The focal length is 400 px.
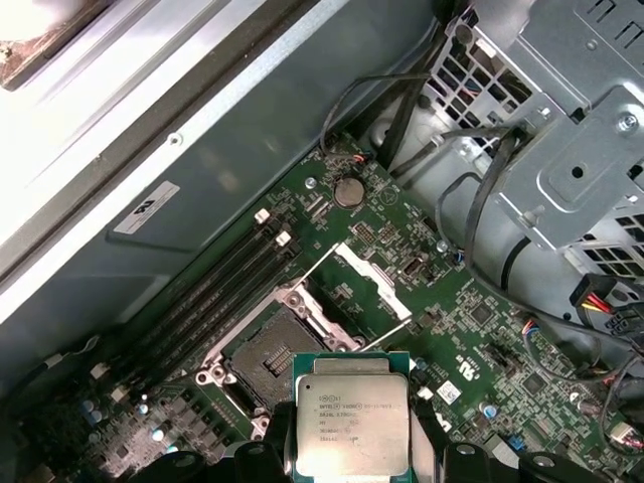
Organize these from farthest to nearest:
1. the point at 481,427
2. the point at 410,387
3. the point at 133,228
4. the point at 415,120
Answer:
the point at 415,120 > the point at 481,427 > the point at 133,228 > the point at 410,387

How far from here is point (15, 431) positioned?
0.237 metres

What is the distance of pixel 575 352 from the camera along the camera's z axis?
284 mm

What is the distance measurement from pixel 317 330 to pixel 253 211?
93 millimetres

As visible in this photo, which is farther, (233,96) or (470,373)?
(470,373)

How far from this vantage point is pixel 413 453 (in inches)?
5.70

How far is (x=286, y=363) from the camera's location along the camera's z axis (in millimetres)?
272

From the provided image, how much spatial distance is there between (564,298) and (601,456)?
0.107 m

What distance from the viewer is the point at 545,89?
0.200 meters

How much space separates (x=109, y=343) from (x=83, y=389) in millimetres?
38

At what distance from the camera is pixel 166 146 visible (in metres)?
0.129

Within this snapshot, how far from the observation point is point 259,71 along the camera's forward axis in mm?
129

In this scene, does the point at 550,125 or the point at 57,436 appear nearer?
the point at 550,125

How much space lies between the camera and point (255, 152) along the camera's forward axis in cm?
21.0

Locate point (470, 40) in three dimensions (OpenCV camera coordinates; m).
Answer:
(0.081, -0.111, 0.213)

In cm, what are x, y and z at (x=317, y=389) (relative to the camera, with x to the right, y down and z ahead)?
(-0.1, 5.4, 15.0)

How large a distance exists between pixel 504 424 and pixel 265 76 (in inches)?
10.42

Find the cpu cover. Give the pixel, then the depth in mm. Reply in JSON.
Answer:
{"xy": [378, 279], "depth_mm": 274}
